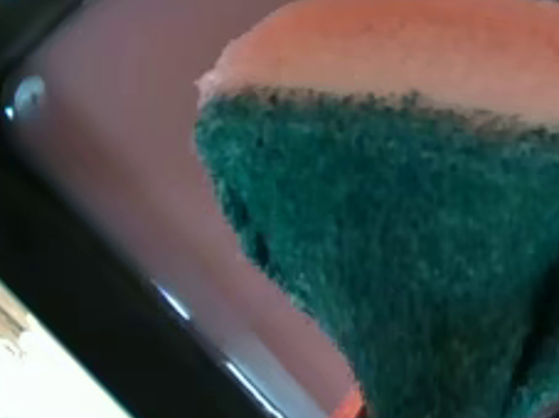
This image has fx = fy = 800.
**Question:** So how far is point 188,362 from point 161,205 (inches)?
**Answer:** Roughly 1.8in.

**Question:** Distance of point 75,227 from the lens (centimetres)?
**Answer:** Roughly 23.8cm.

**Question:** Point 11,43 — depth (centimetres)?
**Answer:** About 21.9cm.

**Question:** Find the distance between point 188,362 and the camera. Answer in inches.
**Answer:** Looks like 9.4in.

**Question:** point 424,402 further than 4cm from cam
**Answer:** yes

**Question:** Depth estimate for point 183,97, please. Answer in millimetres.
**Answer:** I'd estimate 225mm.

